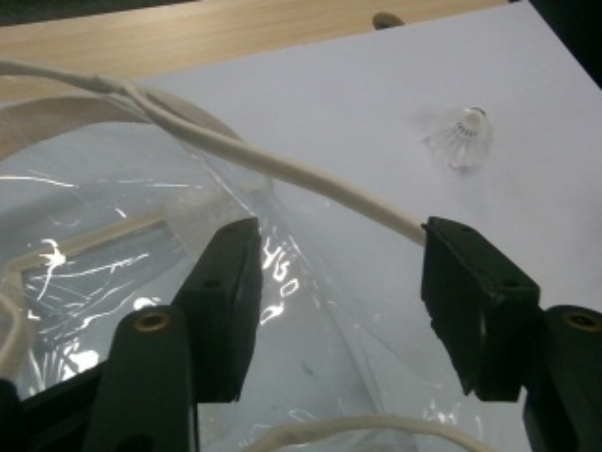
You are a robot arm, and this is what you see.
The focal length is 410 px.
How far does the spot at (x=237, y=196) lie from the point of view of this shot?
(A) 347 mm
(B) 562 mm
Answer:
A
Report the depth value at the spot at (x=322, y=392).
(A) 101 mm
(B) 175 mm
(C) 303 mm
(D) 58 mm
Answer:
C
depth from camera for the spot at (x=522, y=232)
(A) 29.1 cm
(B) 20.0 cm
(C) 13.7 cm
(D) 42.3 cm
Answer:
D
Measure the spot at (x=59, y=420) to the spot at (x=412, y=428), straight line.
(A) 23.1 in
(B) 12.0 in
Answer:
B
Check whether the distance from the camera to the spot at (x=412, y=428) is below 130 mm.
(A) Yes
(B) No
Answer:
B
